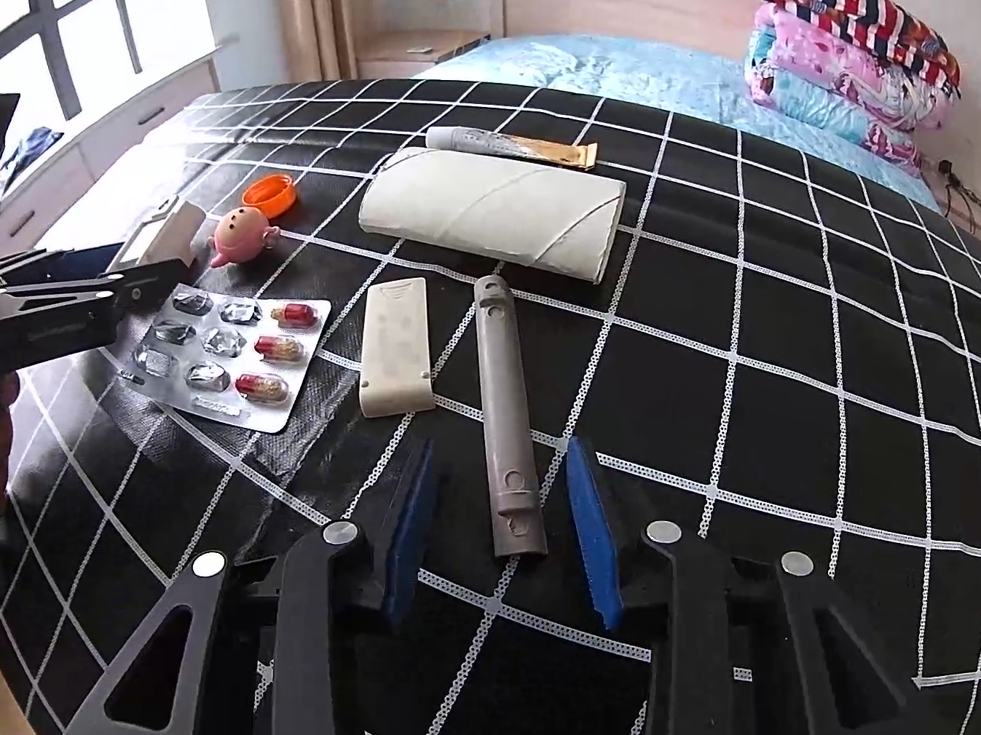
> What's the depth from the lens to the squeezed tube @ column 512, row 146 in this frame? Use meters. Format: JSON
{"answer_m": 0.220}
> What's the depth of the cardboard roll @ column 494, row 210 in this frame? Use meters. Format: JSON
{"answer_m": 0.157}
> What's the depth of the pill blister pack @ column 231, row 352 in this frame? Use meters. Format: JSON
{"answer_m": 0.152}
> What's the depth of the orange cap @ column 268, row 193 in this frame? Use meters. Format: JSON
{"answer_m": 0.211}
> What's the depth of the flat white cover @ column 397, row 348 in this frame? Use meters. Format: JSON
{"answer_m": 0.145}
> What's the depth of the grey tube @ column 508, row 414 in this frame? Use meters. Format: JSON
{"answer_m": 0.125}
